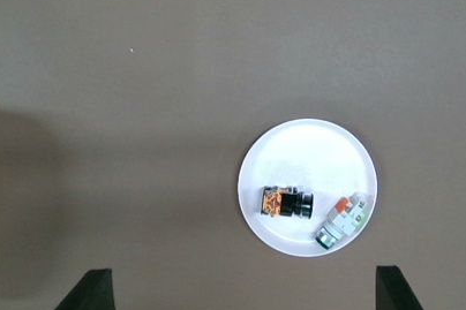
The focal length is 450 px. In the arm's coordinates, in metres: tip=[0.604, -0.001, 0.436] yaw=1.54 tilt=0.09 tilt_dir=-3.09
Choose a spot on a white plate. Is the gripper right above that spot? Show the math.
White plate: pixel (310, 155)
Spot straight below the gripper: (264, 148)
Offset right in the picture ≈ 0.062 m
Offset up in the picture ≈ -0.010 m
Picture right, in the arm's axes = (cos(yaw), sin(yaw)) = (cos(1.54), sin(1.54)) = (0.031, 1.000)
Picture up, in the arm's axes = (-sin(yaw), cos(yaw)) = (-1.000, 0.031)
Move = offset right × picture right + offset up × picture up = 0.062 × (0.031, 1.000) + (-0.010) × (-1.000, 0.031) = (0.012, 0.062) m
Goal = tip + move = (0.604, -0.001) + (0.012, 0.062) = (0.616, 0.061) m
Length of the move = √(0.012² + 0.062²) = 0.063 m
Lined up (within 0.02 m)? 0.063 ≥ 0.02, so no
